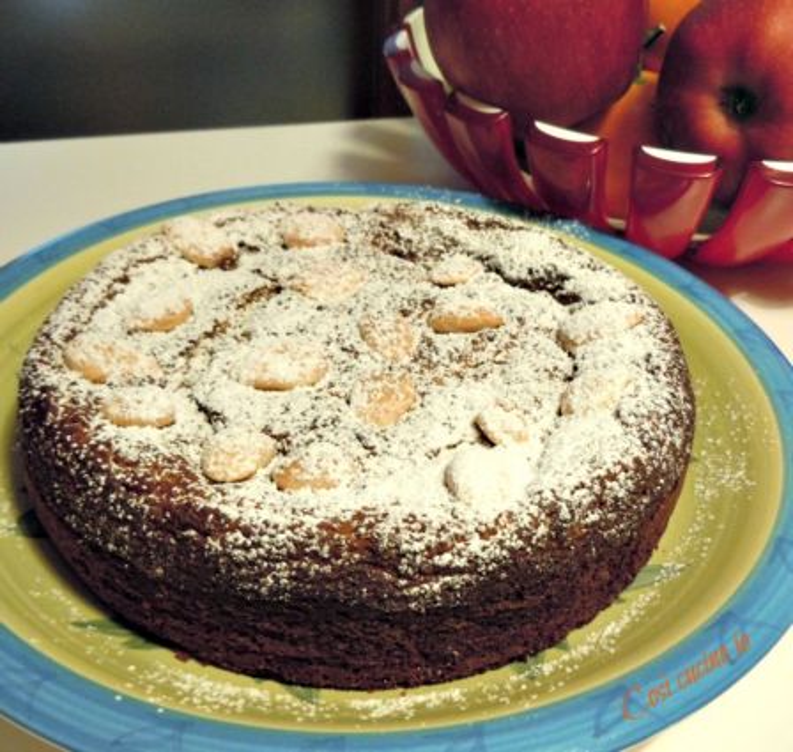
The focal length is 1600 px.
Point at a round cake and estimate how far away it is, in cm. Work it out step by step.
Pixel: (354, 436)
Edges: (20, 436), (689, 441)
Size in the image = √((689 − 20)² + (441 − 436)²) = 669 px
Real size ≈ 22.0 cm
Distance = focal length × real size ÷ size in the image = 1600 × 22.0 ÷ 669 = 52.6 cm
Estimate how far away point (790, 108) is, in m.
0.655
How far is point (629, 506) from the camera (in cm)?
51.4
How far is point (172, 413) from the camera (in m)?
0.532
